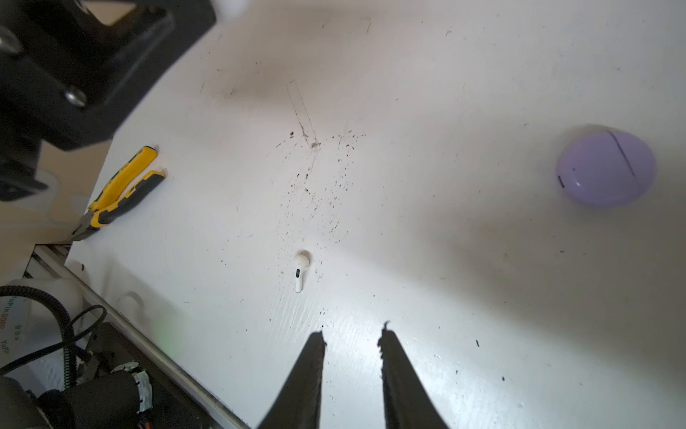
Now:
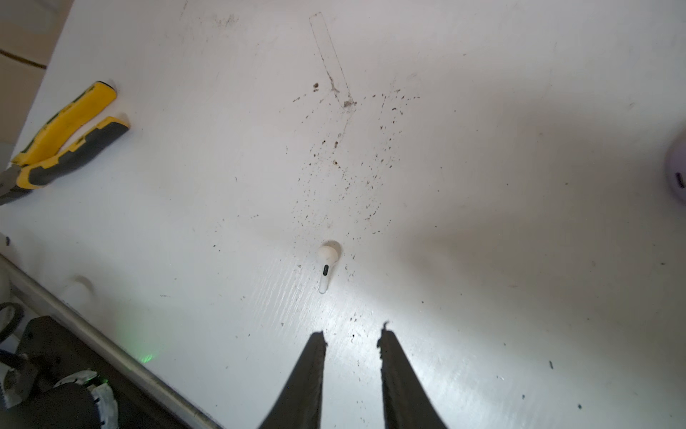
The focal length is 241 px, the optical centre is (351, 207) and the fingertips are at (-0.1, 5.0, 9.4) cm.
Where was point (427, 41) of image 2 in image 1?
[370, 92]
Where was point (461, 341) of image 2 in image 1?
[405, 326]
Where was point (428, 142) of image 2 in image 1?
[373, 168]
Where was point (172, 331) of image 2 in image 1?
[191, 330]
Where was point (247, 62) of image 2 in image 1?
[244, 121]
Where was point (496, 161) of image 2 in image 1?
[424, 178]
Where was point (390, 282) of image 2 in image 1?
[348, 281]
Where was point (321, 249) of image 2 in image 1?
[296, 257]
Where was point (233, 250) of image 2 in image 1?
[234, 263]
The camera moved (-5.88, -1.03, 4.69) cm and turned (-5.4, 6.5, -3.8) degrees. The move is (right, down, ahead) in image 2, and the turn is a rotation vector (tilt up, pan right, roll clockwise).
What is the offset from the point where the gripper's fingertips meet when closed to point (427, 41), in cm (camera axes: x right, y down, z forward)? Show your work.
In image 1: (370, 92)
Lens distortion: small
Without the rotation = (370, 92) rotated by (5.4, -6.5, 3.8) degrees = (352, 64)
Shift in x = 352 − 427 = -75 px
Pixels from centre = 352 − 351 = 1 px
Depth = (focal length × move right − pixels from centre × move ahead) ÷ shift = (241 × (-5.88) − 1 × 4.69) ÷ (-75) = (-1417.08 − 4.69) ÷ (-75) = -1421.77 ÷ (-75) = 19.0 cm
Right of the camera ≈ 6.0 cm
Down from the camera ≈ -12.3 cm
Offset = (right, down, depth) − fingertips = (6.0, -12.3, 19.0) − (-0.1, 5.0, 9.4) = (6.1, -17.3, 9.6) cm
If I closed now, would that point be between the fingertips? no
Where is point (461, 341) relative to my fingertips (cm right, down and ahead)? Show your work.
In image 1: (405, 326)
Lens distortion: small
Without the rotation = (405, 326) rotated by (5.4, -6.5, 3.8) degrees = (369, 299)
Shift in x = 369 − 461 = -92 px
Pixels from centre = 369 − 351 = 18 px
Depth = (focal length × move right − pixels from centre × move ahead) ÷ shift = (241 × (-5.88) − 18 × 4.69) ÷ (-92) = (-1417.08 − 84.42) ÷ (-92) = -1501.5 ÷ (-92) = 16.3 cm
Right of the camera ≈ 7.4 cm
Down from the camera ≈ 8.4 cm
Offset = (right, down, depth) − fingertips = (7.4, 8.4, 16.3) − (-0.1, 5.0, 9.4) = (7.5, 3.4, 6.9) cm
If I closed now, would that point be between the fingertips? no
